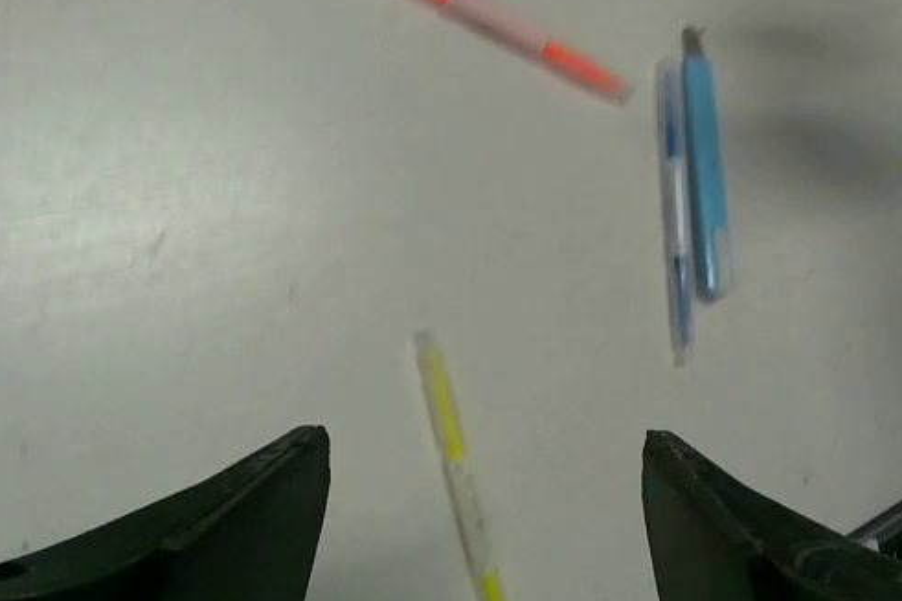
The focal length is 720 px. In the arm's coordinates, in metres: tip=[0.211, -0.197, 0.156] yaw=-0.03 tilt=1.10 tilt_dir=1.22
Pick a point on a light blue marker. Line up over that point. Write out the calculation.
Light blue marker: pixel (708, 181)
Where the gripper would land: (299, 445)
Offset right in the image ≈ 0.197 m
Offset up in the image ≈ 0.135 m
Image right, in the arm's axes = (cos(yaw), sin(yaw)) = (cos(-0.03), sin(-0.03)) = (1.000, -0.030)
Image up, in the arm's axes = (-sin(yaw), cos(yaw)) = (0.030, 1.000)
Move = offset right * image right + offset up * image up = 0.197 * (1.000, -0.030) + 0.135 * (0.030, 1.000) = (0.201, 0.129) m
Goal = tip + move = (0.211, -0.197) + (0.201, 0.129) = (0.412, -0.068) m
Distance to move = sqrt(0.201^2 + 0.129^2) = 0.239 m
Lined up already (within 0.02 m)? 0.239 >= 0.02, so no
